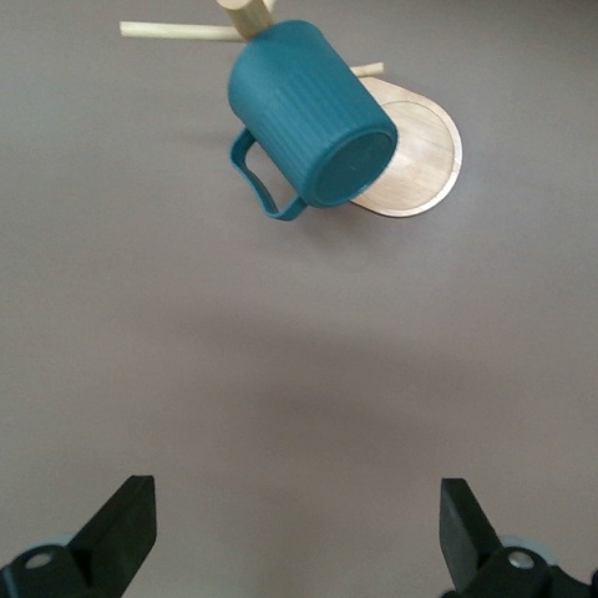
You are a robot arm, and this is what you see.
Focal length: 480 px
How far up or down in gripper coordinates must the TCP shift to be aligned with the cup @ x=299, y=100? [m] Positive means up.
0.176

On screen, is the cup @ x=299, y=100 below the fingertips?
no

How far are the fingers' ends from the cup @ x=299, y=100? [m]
0.231

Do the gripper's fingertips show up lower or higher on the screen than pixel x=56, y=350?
lower

